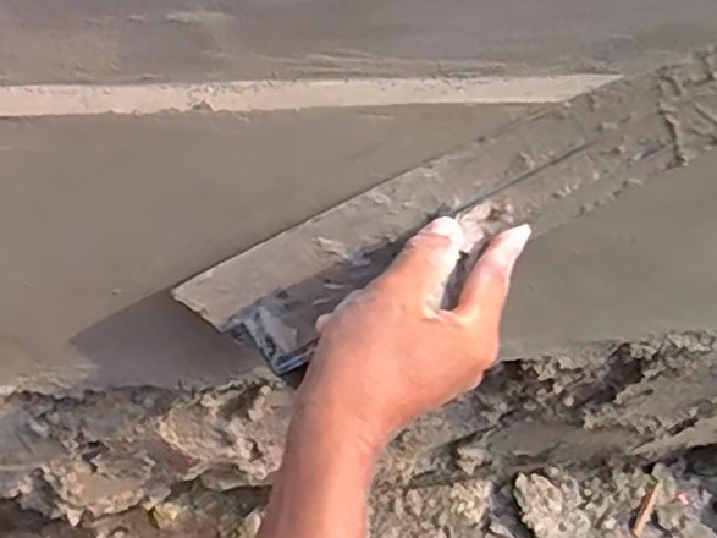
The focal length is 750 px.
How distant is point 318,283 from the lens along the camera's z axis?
41.4cm

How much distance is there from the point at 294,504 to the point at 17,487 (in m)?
0.454

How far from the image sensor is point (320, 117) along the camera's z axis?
1.109ft

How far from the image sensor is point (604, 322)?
504 mm

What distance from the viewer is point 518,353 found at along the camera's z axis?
20.57 inches

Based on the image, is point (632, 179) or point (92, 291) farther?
point (92, 291)

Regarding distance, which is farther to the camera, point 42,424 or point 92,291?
point 42,424

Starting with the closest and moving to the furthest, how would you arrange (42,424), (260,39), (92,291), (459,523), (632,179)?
(260,39) → (632,179) → (92,291) → (42,424) → (459,523)

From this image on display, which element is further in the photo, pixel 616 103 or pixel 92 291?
pixel 92 291

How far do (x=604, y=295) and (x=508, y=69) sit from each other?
0.634ft

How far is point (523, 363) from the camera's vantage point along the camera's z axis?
1.756ft

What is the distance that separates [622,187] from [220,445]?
0.380m

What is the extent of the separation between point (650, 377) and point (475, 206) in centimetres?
26.1

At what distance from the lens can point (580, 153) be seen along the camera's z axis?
0.364 meters

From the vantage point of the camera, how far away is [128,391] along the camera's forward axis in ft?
1.767

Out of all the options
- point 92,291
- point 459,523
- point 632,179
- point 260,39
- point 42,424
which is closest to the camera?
point 260,39

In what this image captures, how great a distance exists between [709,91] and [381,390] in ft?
0.655

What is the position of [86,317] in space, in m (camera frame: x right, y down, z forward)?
(-0.164, 0.029, 0.449)

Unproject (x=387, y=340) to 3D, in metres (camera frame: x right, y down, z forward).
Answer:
(0.013, 0.032, 0.331)

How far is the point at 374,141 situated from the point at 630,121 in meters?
0.120

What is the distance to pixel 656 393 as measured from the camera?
23.01 inches

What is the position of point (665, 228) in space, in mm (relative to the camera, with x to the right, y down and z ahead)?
(174, -23, 428)

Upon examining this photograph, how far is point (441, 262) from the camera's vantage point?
35.3 centimetres
